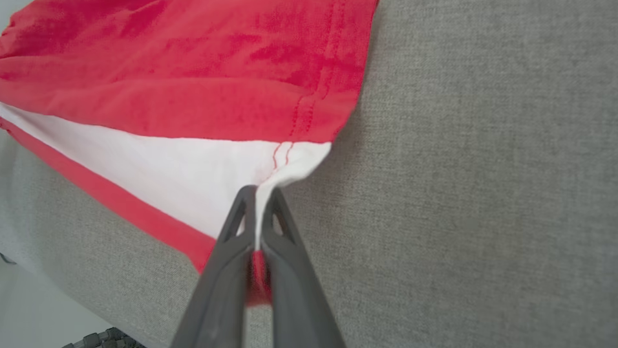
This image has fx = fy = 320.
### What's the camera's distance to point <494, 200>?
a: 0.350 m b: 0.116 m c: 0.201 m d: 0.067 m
b

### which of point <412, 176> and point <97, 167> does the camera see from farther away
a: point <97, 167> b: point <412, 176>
a

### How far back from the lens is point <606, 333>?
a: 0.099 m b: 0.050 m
a

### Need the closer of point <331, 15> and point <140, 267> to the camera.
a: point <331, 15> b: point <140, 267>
a

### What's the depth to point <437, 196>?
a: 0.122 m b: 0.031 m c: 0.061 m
a

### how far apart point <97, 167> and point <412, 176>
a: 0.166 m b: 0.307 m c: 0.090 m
a

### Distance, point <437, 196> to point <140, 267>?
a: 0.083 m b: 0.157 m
b

